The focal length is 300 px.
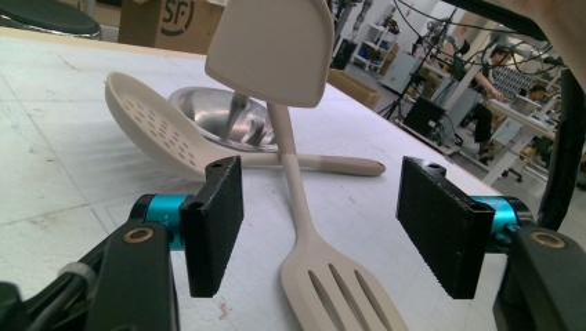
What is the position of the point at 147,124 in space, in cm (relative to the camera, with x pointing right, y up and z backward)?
(-10.5, 2.9, -21.6)

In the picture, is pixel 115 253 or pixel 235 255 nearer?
pixel 115 253

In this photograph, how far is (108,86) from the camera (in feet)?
0.594

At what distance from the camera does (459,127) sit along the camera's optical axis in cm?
346.7

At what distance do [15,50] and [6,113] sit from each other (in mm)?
119

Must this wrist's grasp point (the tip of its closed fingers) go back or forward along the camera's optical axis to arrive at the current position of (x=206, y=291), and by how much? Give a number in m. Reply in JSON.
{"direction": "back", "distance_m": 0.038}

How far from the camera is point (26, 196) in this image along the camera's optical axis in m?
0.169

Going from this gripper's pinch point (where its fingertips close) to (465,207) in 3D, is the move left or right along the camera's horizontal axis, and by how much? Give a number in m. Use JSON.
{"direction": "right", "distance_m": 0.031}

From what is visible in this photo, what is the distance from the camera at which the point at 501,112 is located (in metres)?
2.550

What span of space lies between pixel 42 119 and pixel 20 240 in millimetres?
119

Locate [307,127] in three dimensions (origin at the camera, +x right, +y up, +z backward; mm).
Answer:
(21, 54, -435)

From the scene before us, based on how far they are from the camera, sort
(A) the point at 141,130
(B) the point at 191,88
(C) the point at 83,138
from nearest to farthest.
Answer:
(A) the point at 141,130 < (C) the point at 83,138 < (B) the point at 191,88

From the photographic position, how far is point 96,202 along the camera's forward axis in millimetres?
185

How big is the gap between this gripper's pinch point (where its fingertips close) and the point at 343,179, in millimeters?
236

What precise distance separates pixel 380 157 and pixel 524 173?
13.950 ft

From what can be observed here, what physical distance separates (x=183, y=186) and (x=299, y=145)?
6.94 inches

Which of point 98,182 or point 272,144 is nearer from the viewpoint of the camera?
point 98,182

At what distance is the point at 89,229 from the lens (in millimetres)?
168

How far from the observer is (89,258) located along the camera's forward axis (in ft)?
0.214

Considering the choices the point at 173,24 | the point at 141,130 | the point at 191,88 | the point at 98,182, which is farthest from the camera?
the point at 173,24

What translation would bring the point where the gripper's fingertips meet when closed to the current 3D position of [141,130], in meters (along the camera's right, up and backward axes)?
(-0.099, 0.028, -0.064)

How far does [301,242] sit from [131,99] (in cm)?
16.7

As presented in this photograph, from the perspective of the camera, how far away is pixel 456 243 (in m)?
0.073

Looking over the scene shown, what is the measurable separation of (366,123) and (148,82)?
392 millimetres

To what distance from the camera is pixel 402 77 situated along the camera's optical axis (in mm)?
4707

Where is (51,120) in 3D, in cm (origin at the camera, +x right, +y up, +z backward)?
(-18.5, 3.4, -22.8)

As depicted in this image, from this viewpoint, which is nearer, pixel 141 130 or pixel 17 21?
pixel 141 130
